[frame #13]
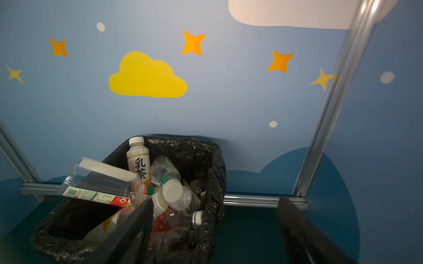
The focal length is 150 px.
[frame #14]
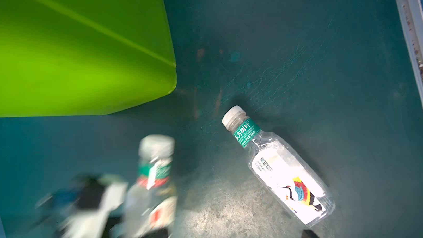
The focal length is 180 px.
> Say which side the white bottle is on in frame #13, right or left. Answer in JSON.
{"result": "left"}
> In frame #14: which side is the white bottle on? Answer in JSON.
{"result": "right"}
